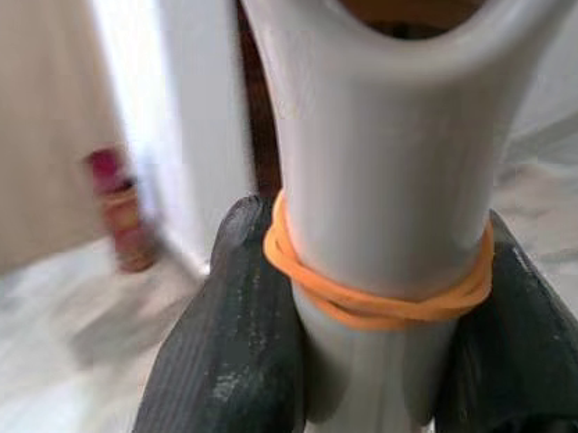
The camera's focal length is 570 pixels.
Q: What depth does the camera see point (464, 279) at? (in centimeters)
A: 6.1cm
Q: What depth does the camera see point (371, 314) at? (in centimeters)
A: 6.0cm
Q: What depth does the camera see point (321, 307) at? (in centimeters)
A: 6.2cm
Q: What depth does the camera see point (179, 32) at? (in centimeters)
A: 100.8cm
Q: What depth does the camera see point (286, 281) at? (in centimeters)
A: 7.1cm
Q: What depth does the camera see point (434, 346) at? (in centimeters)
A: 6.5cm
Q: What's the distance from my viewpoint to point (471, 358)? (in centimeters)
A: 6.7cm
